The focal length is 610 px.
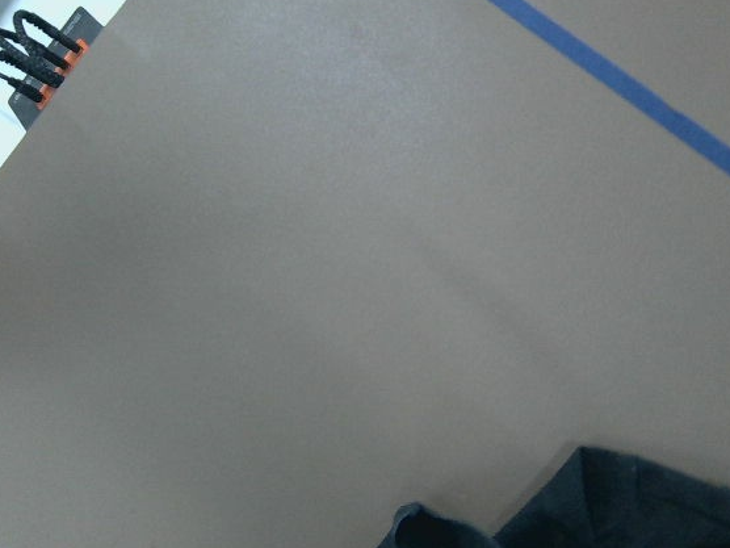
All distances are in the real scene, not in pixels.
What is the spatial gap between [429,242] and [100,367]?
19.1 centimetres

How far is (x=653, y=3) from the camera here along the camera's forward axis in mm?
283

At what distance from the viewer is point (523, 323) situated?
284mm

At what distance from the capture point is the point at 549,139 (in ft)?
0.949

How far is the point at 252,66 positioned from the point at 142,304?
0.141 meters

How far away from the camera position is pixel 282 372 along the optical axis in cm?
30.7

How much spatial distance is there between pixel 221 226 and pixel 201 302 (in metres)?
0.042

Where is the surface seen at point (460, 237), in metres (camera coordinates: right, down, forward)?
(0.046, -0.018, 0.294)

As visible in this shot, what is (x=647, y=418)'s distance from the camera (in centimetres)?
26.8

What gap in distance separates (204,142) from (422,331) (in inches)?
6.12

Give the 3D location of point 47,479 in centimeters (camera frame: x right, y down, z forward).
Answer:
(-17.3, 11.2, 33.2)

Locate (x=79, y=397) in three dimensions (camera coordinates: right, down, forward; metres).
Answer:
(-0.156, 0.067, 0.332)

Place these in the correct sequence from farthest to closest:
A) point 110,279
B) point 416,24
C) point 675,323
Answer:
1. point 110,279
2. point 416,24
3. point 675,323

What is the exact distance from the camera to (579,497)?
0.851ft

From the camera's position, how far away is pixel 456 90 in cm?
30.1

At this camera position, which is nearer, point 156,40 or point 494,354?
point 494,354

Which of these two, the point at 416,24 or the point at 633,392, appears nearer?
the point at 633,392

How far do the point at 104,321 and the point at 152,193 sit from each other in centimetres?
7.4

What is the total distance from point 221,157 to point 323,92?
0.212 feet

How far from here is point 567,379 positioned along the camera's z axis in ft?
0.908

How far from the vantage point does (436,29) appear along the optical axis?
1.004ft

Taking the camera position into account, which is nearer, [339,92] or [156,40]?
[339,92]

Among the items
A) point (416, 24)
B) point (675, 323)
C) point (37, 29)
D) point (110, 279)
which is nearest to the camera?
point (675, 323)
